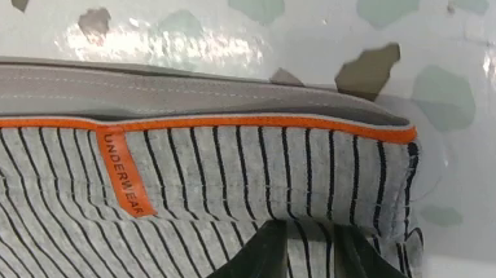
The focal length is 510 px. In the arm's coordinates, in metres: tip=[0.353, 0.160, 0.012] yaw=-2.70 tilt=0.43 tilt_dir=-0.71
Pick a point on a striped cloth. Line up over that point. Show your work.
Striped cloth: at (22, 212)
Spot straight below the gripper: (308, 229)
Error right in the picture ≈ -0.093 m
Error up in the picture ≈ -0.003 m
Picture right, in the arm's axes = (cos(yaw), sin(yaw)) = (cos(-2.70), sin(-2.70)) = (-0.904, -0.427)
Picture up, in the arm's axes = (-sin(yaw), cos(yaw)) = (0.427, -0.904)
Move = error right × picture right + error up × picture up = -0.093 × (-0.904, -0.427) + (-0.003) × (0.427, -0.904) = (0.083, 0.042) m
Goal = tip + move = (0.353, 0.160) + (0.083, 0.042) = (0.436, 0.202) m
Distance to move = √(0.083² + 0.042²) = 0.093 m
Lined up before moving (within 0.02 m)? 0.093 ≥ 0.02, so no
